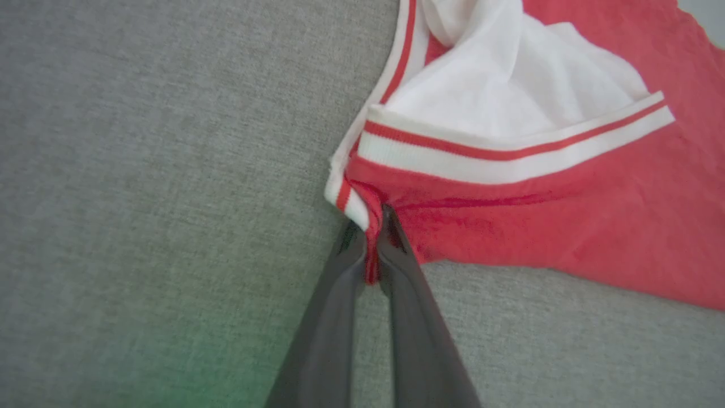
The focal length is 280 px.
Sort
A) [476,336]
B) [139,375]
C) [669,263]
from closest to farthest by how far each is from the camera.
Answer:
[139,375] → [476,336] → [669,263]

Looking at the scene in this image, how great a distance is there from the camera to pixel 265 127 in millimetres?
100

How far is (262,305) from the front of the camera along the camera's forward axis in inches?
3.47

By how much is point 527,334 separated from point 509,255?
0.03m

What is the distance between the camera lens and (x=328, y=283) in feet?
0.23

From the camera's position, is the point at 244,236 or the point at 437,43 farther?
the point at 437,43

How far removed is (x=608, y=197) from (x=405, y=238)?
0.10 m

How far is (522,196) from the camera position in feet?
0.36

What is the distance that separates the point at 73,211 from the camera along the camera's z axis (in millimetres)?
82

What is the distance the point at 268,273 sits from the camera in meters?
0.09

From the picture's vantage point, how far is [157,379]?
7.9cm

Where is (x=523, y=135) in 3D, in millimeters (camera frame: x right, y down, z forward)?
(66, -24, 111)

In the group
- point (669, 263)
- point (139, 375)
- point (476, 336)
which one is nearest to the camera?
point (139, 375)

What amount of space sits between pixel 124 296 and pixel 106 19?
0.331ft

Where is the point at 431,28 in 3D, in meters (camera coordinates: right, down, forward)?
(0.032, -0.075, 0.123)

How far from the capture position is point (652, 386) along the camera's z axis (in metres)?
0.11

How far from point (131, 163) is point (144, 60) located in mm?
39

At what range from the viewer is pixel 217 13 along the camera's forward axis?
10.7 cm

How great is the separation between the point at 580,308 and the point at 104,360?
0.554ft

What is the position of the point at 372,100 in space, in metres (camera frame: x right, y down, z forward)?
(0.005, -0.037, 0.110)

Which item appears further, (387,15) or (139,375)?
(387,15)

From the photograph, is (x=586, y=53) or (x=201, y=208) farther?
(x=586, y=53)
